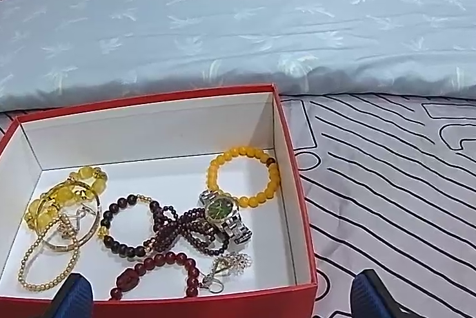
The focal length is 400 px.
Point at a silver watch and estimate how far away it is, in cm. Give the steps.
Location: (220, 206)
Edge pixels: (211, 190), (238, 244)
Size in pixels = √((238 - 211)² + (244 - 190)²) = 60 px
Real size ≈ 4.5 cm
Distance = focal length × real size / size in pixels = 400 × 4.5 / 60 = 30.0 cm
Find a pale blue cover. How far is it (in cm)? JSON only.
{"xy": [300, 2], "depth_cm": 51.6}
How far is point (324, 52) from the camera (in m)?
0.40
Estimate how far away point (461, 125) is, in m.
0.35
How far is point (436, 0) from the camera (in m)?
0.53
